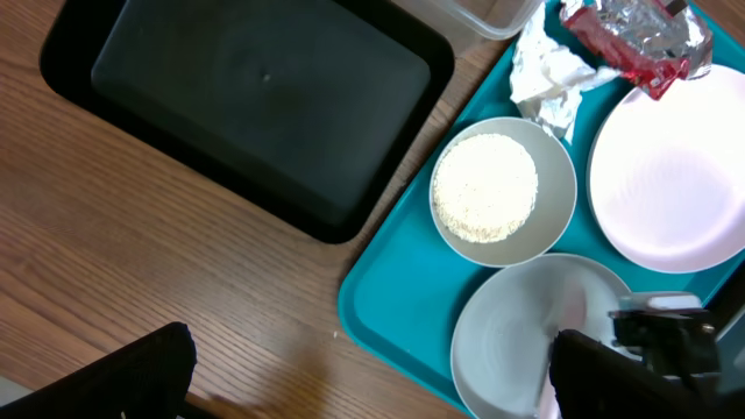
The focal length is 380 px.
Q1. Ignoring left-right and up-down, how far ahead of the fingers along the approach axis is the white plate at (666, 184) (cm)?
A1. 25.6

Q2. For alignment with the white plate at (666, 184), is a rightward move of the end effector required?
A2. Yes

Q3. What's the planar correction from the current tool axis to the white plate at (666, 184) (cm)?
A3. right by 27.5, then down by 6.0

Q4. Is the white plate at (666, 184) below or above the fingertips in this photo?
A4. Above

